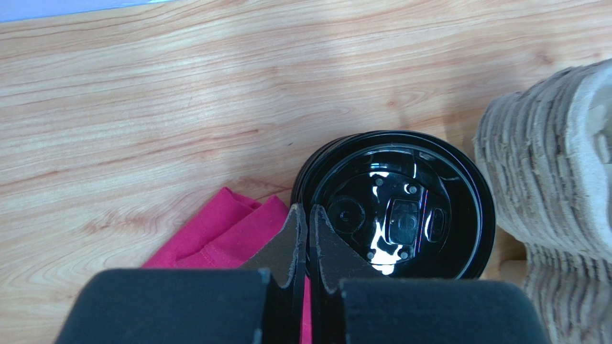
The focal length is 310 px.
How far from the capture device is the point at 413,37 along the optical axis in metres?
0.236

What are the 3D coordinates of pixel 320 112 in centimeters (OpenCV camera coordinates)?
(0.7, -4.4, 22.1)

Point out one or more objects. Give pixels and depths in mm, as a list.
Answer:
- black lids (402, 215): 158 mm
- bench (144, 93): 197 mm
- cup carriers (553, 179): 156 mm

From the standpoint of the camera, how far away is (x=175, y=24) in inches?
7.91

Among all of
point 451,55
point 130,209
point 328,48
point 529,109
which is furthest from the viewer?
point 451,55

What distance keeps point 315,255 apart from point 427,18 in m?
0.227

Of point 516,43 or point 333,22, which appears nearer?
point 333,22

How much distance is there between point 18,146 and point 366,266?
21.9 centimetres

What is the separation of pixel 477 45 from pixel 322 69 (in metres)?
0.132

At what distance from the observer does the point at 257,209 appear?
0.186 meters

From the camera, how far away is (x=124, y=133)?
194 millimetres

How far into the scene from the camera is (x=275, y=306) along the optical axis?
41 mm

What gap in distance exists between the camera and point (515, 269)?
0.757 feet

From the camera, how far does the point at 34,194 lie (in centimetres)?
18.4

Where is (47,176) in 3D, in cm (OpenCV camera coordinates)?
(-15.9, 0.1, 18.5)

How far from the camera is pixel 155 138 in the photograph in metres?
0.198

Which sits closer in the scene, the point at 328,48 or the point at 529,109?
the point at 529,109

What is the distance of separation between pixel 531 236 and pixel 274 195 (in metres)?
0.159
